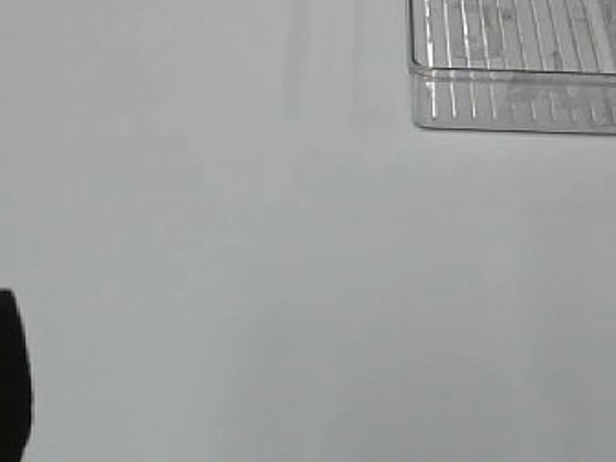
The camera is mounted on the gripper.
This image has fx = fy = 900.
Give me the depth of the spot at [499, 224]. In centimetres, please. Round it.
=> Around 44 cm.
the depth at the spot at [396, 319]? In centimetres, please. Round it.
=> Around 41 cm.
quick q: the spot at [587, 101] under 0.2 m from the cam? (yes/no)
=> No.
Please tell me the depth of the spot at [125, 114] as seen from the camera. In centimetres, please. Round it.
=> Around 48 cm.
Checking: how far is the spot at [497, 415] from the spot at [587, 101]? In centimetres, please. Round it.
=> Around 17 cm.
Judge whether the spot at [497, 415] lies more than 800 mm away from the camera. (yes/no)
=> No.
